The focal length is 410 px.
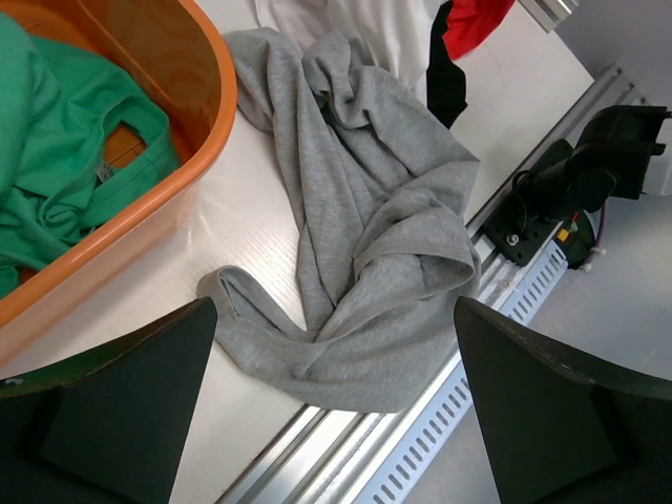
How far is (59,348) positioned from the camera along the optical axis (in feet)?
1.05

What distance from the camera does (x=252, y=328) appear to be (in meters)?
0.36

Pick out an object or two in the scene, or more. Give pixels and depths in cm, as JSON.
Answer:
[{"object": "slotted aluminium rail", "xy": [420, 441], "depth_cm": 40.0}]

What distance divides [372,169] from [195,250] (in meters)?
0.20

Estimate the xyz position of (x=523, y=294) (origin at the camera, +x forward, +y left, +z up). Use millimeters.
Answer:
(480, -216, -42)

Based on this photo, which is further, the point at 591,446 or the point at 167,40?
the point at 167,40

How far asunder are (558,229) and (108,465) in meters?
0.56

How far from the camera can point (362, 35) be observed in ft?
1.30

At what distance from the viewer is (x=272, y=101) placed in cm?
38.2

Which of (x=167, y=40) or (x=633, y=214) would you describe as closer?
(x=167, y=40)

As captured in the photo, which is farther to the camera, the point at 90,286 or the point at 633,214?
the point at 633,214

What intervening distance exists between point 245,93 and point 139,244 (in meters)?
0.19

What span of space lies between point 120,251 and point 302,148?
192 millimetres

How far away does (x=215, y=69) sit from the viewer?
0.784 feet

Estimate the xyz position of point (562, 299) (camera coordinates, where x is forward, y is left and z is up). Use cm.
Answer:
(49.9, -27.3, -5.0)

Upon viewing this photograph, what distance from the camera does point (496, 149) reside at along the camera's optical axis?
518 millimetres

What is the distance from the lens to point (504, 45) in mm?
564

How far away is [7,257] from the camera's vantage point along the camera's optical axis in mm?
276
